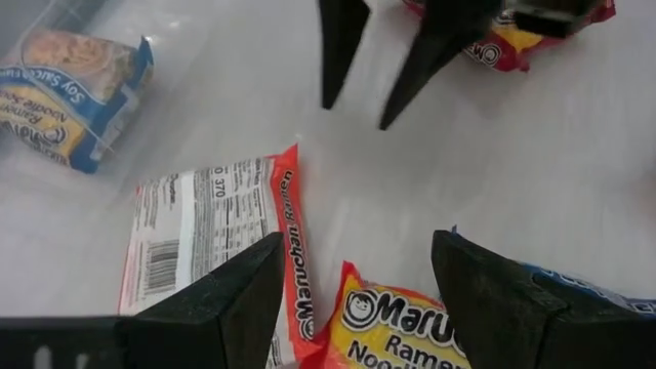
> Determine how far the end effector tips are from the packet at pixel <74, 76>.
27.5 cm.
